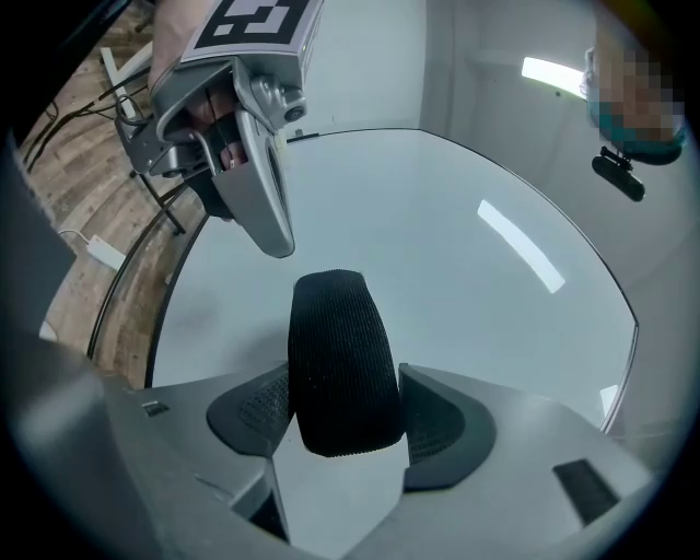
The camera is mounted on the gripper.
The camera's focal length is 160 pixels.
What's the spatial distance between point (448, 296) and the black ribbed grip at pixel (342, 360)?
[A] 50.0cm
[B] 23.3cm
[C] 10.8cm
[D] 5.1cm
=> [C] 10.8cm
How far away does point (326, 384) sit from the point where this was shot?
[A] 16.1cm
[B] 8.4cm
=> [B] 8.4cm
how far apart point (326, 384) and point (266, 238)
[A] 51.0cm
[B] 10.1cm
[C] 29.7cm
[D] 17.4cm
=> [B] 10.1cm
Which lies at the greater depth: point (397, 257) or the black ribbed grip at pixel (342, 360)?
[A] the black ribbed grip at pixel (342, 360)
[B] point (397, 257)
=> [B] point (397, 257)
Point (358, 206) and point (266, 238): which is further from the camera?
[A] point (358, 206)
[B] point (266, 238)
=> [A] point (358, 206)
